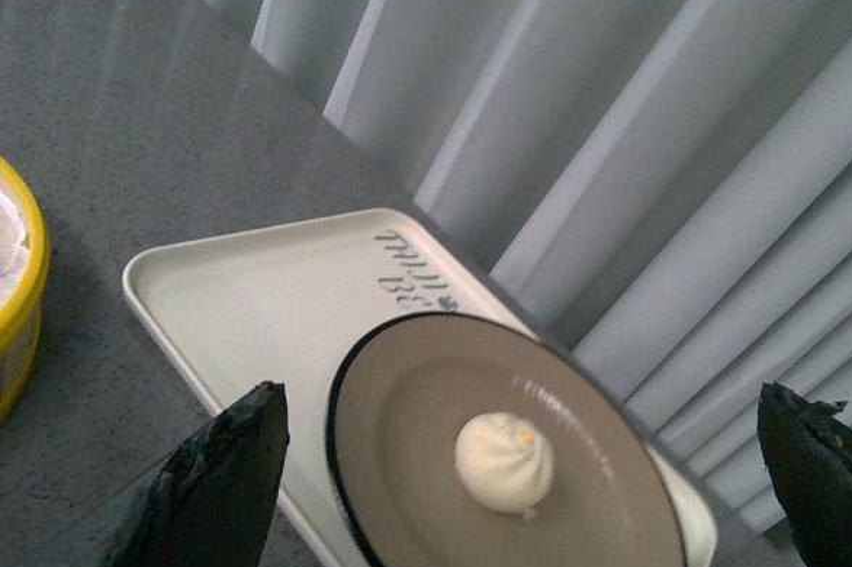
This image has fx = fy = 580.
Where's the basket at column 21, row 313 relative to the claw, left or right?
Left.

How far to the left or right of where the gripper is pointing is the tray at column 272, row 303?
Left: 0.143 m.

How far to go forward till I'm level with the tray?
0.259 m.

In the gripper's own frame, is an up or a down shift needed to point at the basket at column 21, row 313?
Down.

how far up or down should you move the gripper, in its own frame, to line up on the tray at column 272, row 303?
Down: 0.151 m.

